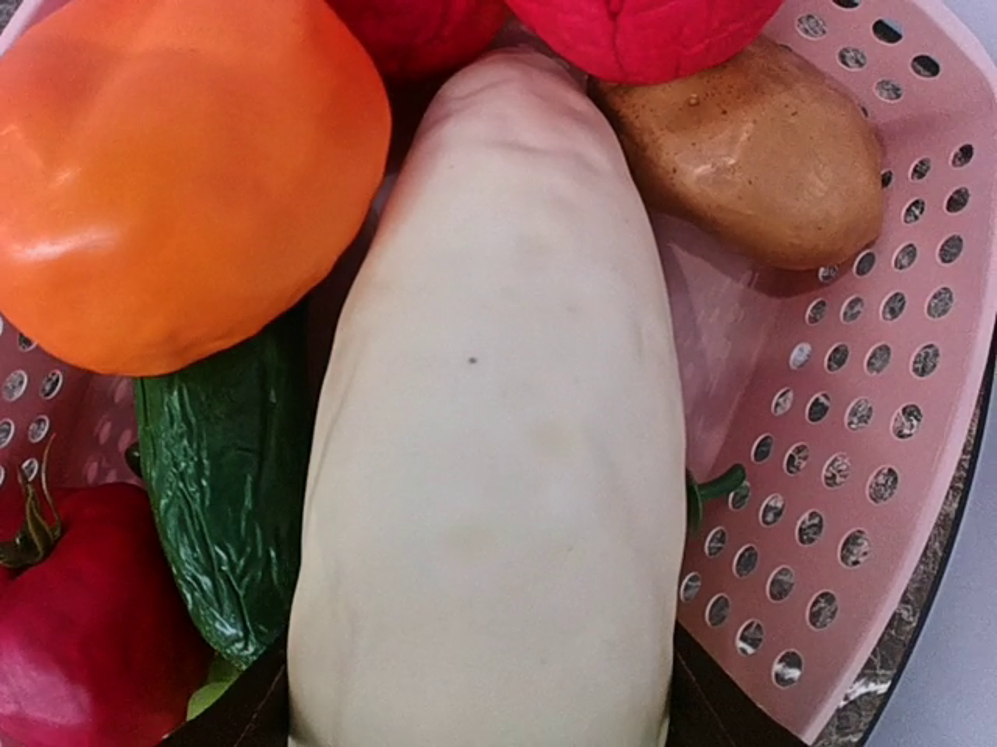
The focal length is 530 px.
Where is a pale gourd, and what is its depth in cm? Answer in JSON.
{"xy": [493, 540], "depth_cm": 7.0}
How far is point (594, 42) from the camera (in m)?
0.082
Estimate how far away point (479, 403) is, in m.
0.076
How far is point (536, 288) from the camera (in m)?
0.083
